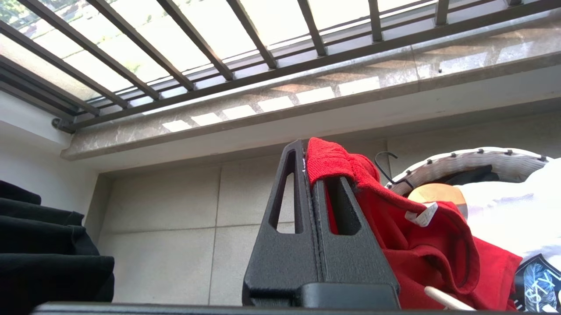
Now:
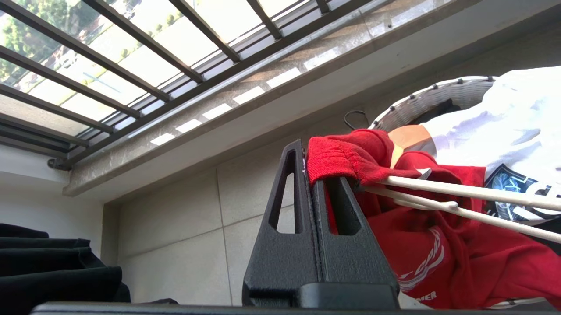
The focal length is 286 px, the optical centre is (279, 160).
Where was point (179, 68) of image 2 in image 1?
[209, 59]
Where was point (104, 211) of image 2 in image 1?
[98, 181]
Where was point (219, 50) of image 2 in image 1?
[256, 51]
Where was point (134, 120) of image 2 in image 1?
[151, 100]
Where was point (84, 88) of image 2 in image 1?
[108, 58]
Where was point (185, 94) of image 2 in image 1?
[211, 87]
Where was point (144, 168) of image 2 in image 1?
[150, 149]
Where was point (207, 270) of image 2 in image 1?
[189, 267]
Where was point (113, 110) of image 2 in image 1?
[130, 85]
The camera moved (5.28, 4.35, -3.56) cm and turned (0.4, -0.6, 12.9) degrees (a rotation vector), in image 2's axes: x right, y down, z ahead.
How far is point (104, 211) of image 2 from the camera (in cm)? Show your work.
Same point in image 1: (98, 181)
Lens distortion: small
Without the rotation = (98, 181) rotated by (-0.4, 0.6, -12.9) degrees = (111, 222)
Parallax in y = 222 − 211 = 11 px
Pixels from centre = 222 − 160 = 62 px
Depth = (focal length × move down − pixels from centre × move ahead) / parallax = (286 × 4.35 − 62 × (-3.56)) / 11 = (1244.1 − (-220.72)) / 11 = 1464.82 / 11 = 133.2 cm
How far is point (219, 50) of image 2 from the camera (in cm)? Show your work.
Same point in image 1: (256, 51)
Lens distortion: small
Without the rotation = (256, 51) rotated by (-0.4, 0.6, -12.9) degrees = (236, 61)
Parallax in x = 236 − 219 = 17 px
Pixels from centre = 236 − 279 = -43 px
Depth = (focal length × move right − pixels from centre × move ahead) / parallax = (286 × 5.28 − (-43) × (-3.56)) / 17 = (1510.08 − 153.08) / 17 = 1357 / 17 = 79.8 cm
